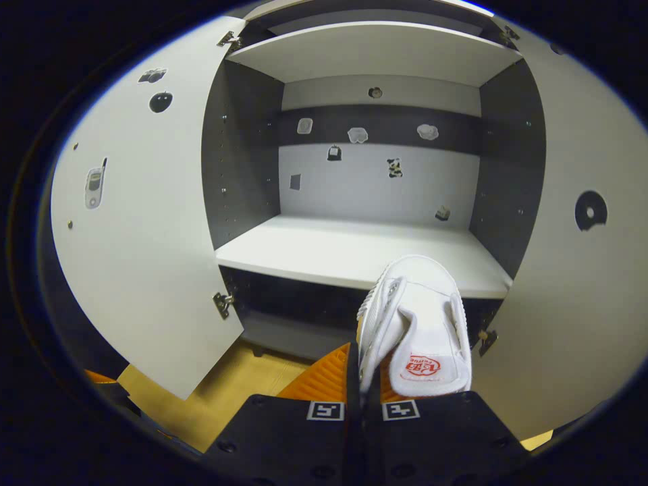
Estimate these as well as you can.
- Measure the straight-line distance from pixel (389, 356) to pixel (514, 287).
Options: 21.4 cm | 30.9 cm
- 21.4 cm
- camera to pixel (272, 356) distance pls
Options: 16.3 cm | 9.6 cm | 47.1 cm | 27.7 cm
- 47.1 cm
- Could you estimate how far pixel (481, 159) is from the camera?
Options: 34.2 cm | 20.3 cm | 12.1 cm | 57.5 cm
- 34.2 cm
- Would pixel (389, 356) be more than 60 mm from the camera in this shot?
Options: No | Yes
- Yes
